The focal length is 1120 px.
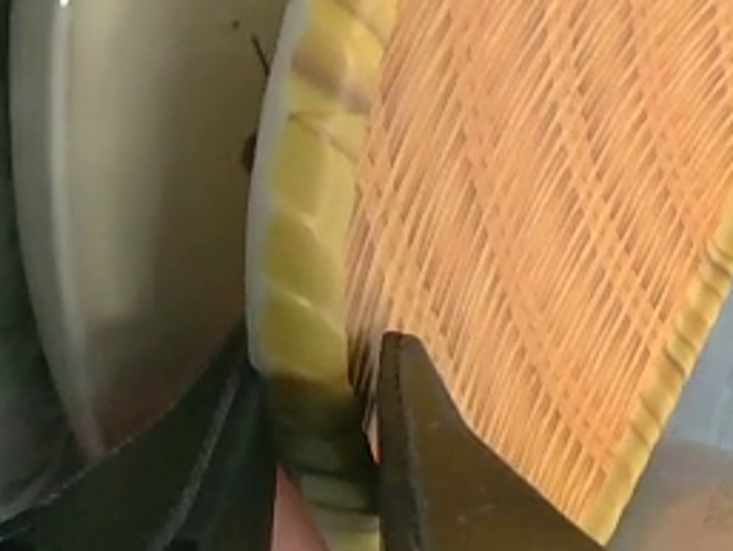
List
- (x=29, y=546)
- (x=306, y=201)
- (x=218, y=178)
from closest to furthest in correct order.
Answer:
(x=29, y=546) → (x=306, y=201) → (x=218, y=178)

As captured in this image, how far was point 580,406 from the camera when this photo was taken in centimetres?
24.4

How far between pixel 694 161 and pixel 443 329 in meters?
0.11

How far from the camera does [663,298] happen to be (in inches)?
10.68

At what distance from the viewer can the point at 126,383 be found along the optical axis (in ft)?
0.46

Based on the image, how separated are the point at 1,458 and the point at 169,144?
0.04m

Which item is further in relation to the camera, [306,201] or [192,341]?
[192,341]

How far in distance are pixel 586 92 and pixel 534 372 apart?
2.19 inches

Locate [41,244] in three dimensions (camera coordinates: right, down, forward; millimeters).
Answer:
(-36, -4, 126)

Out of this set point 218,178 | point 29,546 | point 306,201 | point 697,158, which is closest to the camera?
point 29,546

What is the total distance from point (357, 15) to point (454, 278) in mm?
76

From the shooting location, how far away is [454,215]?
178 mm

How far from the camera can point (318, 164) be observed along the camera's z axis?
0.12 meters

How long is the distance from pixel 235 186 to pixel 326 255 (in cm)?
3.6

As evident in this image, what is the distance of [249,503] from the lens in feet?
0.34

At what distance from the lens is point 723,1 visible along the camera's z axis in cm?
25.0

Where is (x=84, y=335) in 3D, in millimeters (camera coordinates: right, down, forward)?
(-33, 7, 131)

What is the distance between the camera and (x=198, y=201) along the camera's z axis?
0.14 m

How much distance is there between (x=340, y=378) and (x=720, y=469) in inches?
7.78

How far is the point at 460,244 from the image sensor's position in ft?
0.60

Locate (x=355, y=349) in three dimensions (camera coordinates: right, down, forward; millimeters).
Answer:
(-1, 9, 133)

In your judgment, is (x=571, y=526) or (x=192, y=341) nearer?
(x=571, y=526)
